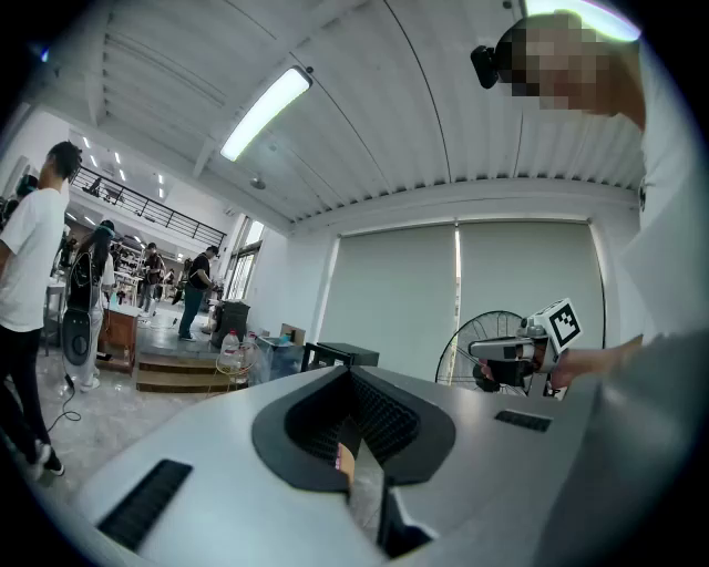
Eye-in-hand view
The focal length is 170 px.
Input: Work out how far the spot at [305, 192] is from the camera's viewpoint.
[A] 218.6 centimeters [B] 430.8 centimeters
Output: [A]
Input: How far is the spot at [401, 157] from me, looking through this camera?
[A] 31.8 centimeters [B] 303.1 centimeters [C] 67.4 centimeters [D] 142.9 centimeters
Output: [D]
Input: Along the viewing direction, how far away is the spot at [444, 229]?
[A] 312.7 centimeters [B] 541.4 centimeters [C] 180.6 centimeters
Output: [C]
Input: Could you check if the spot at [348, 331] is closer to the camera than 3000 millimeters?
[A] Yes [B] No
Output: [A]
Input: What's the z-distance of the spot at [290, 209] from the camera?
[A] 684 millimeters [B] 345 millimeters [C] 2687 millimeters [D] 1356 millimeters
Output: [C]
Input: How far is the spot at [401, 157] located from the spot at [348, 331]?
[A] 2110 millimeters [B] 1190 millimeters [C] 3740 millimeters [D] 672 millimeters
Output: [A]
